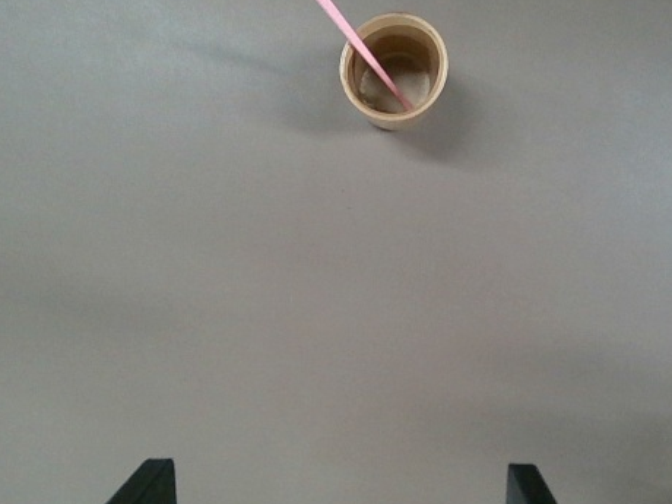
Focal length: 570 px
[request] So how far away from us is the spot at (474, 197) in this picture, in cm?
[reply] 56.1 centimeters.
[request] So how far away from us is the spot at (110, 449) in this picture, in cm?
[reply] 64.2 centimeters.
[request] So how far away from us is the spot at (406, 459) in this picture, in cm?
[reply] 61.0 centimeters.
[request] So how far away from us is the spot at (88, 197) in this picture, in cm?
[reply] 60.1 centimeters.
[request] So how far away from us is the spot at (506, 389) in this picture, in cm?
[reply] 58.6 centimeters.
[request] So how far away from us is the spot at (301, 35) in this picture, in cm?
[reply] 55.6 centimeters.
